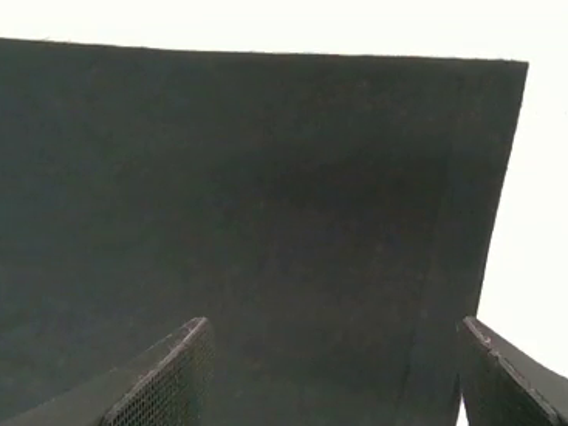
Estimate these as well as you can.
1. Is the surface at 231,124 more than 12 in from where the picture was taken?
No
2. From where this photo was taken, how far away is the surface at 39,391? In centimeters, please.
That's 27.4 cm.
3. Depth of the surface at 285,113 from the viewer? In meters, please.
Approximately 0.215 m.
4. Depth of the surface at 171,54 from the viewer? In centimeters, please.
It's 22.0 cm away.
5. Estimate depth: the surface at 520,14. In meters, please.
Somewhere near 0.189 m.
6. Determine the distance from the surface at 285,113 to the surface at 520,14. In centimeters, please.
The distance is about 8.3 cm.
